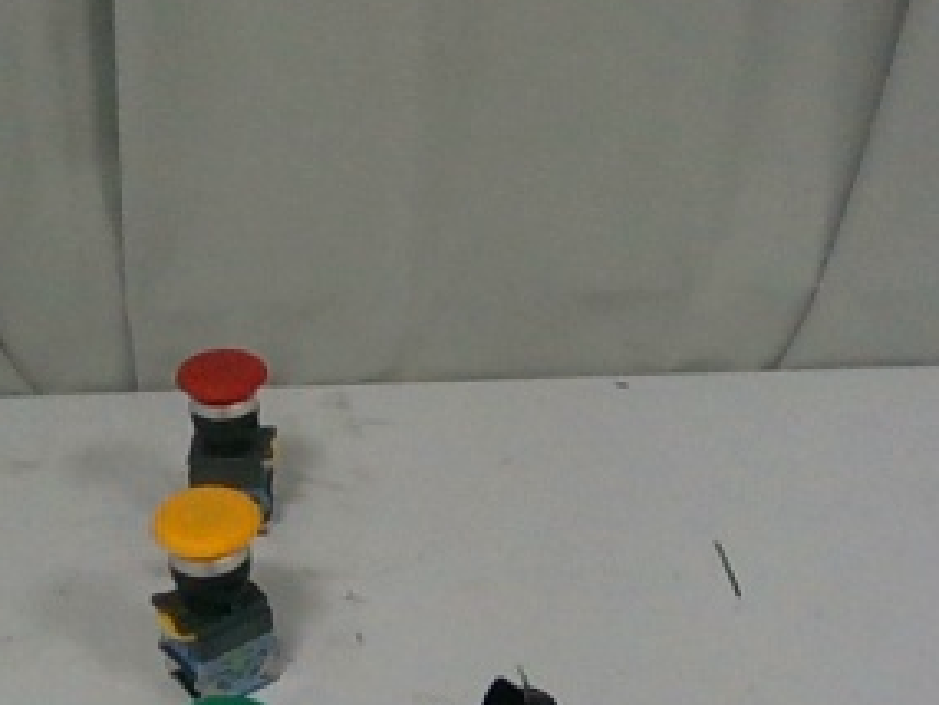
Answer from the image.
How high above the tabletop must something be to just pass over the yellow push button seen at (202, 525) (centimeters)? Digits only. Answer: 7.9
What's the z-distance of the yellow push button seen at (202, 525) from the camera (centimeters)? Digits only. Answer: 45.5
